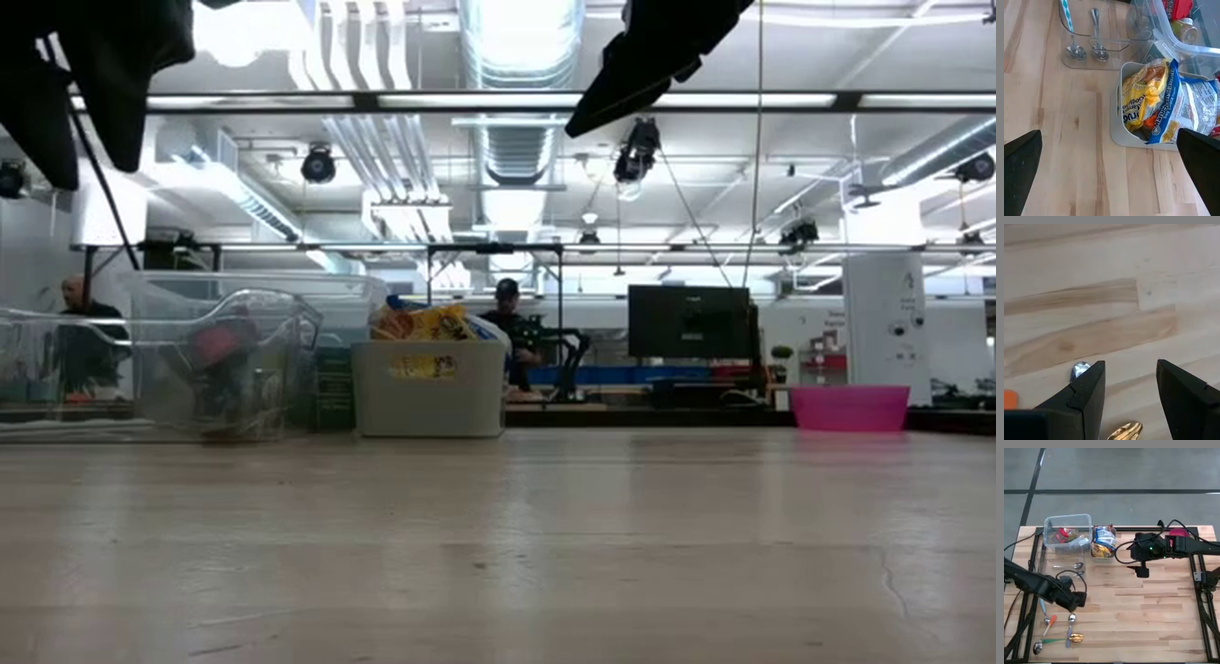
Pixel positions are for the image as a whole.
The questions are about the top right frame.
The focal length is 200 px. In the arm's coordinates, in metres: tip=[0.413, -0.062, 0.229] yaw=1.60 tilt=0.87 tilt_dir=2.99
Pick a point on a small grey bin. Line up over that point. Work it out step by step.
Small grey bin: at (1116, 129)
Where the gripper would land: (1071, 186)
Gap right in the image ~ 0.068 m
Gap up in the image ~ 0.089 m
Image right, in the arm's axes = (cos(yaw), sin(yaw)) = (cos(1.60), sin(1.60)) = (-0.029, 1.000)
Image up, in the arm's axes = (-sin(yaw), cos(yaw)) = (-1.000, -0.029)
Move = gap right * image right + gap up * image up = 0.068 * (-0.029, 1.000) + 0.089 * (-1.000, -0.029) = (-0.091, 0.065) m
New position = tip + move = (0.413, -0.062) + (-0.091, 0.065) = (0.322, 0.003) m
Length of the move = sqrt((-0.091)**2 + 0.065**2) = 0.112 m
Lined up before the move (within 0.02 m)? 0.112 >= 0.02, so no
